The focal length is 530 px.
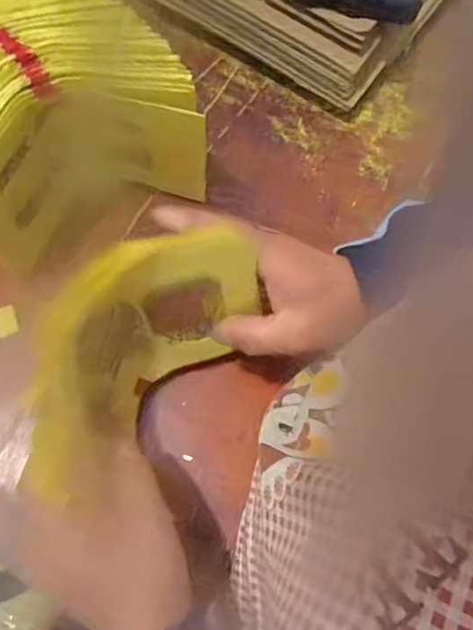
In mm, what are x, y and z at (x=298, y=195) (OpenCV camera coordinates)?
(53, -105, 471)

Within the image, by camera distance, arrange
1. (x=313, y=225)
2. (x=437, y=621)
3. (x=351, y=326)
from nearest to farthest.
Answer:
(x=437, y=621), (x=351, y=326), (x=313, y=225)

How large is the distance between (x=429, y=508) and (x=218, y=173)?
35.9 cm

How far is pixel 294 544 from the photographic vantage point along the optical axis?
21.3 centimetres

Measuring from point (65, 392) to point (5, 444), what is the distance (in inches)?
5.78

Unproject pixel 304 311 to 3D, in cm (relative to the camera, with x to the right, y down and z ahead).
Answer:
(3.9, -0.2, 31.4)

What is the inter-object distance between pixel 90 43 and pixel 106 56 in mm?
14

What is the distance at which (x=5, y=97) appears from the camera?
1.051 feet

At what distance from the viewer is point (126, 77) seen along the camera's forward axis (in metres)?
0.335

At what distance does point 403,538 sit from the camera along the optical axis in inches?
6.64

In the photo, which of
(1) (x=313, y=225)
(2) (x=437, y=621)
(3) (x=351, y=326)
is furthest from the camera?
(1) (x=313, y=225)

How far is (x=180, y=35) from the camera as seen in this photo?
0.511 m

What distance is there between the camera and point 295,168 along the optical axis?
1.572 ft

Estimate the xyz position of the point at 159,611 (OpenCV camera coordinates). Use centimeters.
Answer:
(-3.8, 14.5, 25.6)

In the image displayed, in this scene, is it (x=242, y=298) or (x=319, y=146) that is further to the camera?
(x=319, y=146)

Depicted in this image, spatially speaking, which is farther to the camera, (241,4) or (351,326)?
(241,4)

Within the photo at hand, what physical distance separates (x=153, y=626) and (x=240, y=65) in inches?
18.28

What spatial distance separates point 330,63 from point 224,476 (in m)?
0.353

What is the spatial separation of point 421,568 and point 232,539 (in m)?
0.225

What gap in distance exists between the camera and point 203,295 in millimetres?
325

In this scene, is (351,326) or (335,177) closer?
(351,326)

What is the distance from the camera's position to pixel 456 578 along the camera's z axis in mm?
153

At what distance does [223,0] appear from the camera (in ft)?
1.541
